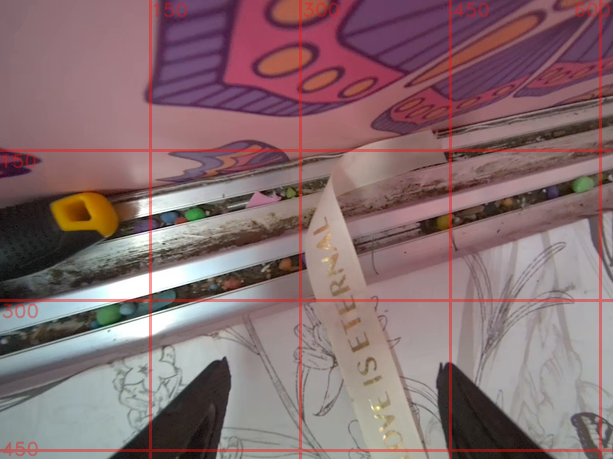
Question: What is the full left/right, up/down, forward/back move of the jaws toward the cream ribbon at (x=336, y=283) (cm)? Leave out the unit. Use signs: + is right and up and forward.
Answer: [0.4, 1.0, 3.9]

